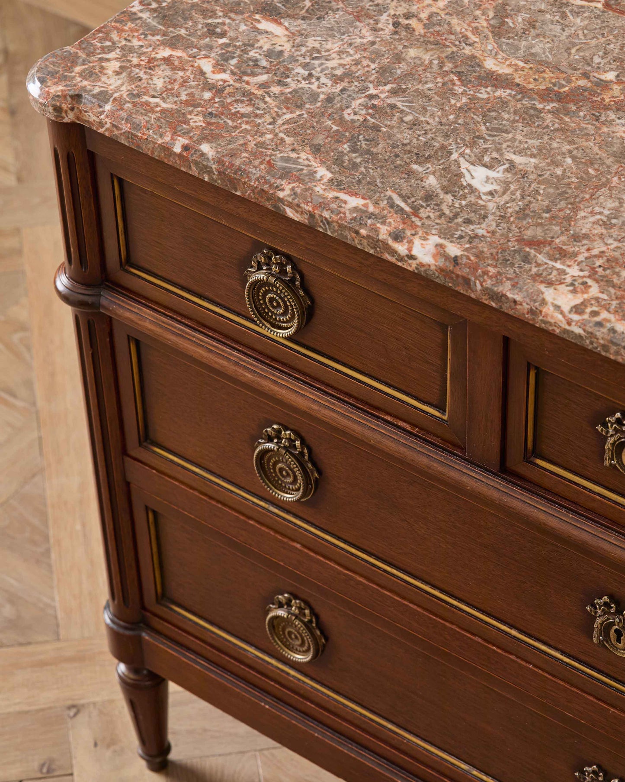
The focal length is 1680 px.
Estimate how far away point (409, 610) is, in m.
1.635
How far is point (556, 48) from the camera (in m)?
1.543
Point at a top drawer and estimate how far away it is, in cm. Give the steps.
Pixel: (286, 300)
Edges: (99, 194), (465, 394)
Span in pixels = √((465 - 99)² + (394 - 194)²) = 417 px
Real span ≈ 37.5 cm
Depth = focal length × real span / span in pixels = 1680 × 37.5 / 417 = 151.1 cm
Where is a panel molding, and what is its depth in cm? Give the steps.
Pixel: (263, 333)
Edges: (118, 241), (448, 415)
Span in pixels = √((448 - 118)² + (415 - 241)²) = 373 px
Real span ≈ 34.7 cm
Depth = focal length × real span / span in pixels = 1680 × 34.7 / 373 = 156.3 cm
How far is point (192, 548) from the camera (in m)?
1.820
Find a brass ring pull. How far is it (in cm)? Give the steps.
Pixel: (276, 295)
Edges: (261, 252), (290, 336)
Span in pixels = √((290 - 261)² + (336 - 252)²) = 89 px
Real span ≈ 8.0 cm
Depth = focal length × real span / span in pixels = 1680 × 8.0 / 89 = 151.0 cm
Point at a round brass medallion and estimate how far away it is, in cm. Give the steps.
Pixel: (284, 464)
Edges: (266, 428), (302, 499)
Span in pixels = √((302 - 266)² + (499 - 428)²) = 80 px
Real span ≈ 7.7 cm
Depth = focal length × real span / span in pixels = 1680 × 7.7 / 80 = 161.7 cm
